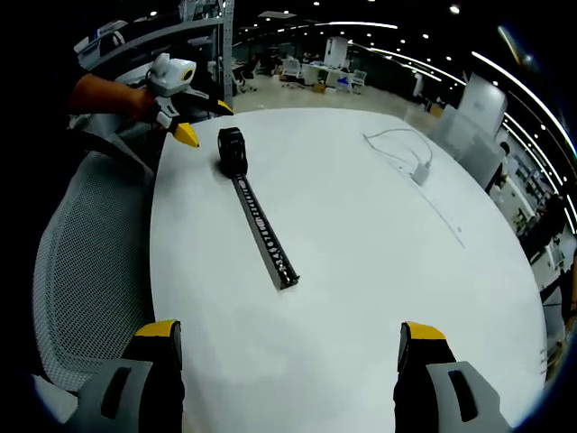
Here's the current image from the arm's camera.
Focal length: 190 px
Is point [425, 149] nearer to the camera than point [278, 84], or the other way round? Point [425, 149]
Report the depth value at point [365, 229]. 11.8 inches
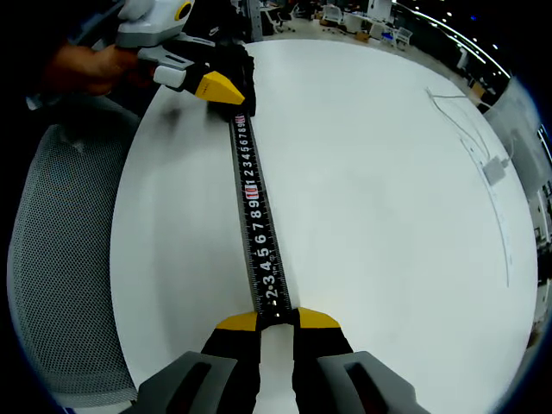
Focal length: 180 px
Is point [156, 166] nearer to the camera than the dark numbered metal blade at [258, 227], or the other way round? The dark numbered metal blade at [258, 227]
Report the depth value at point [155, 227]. 5.9 inches
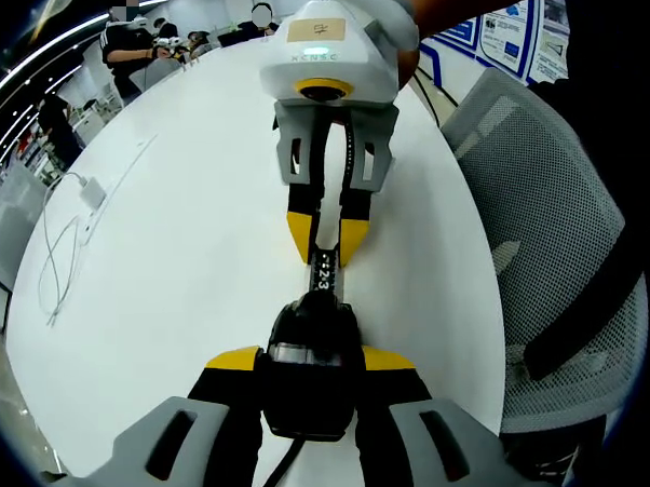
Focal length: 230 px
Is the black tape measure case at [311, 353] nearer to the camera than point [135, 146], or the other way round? The black tape measure case at [311, 353]
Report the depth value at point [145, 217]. 9.4 inches
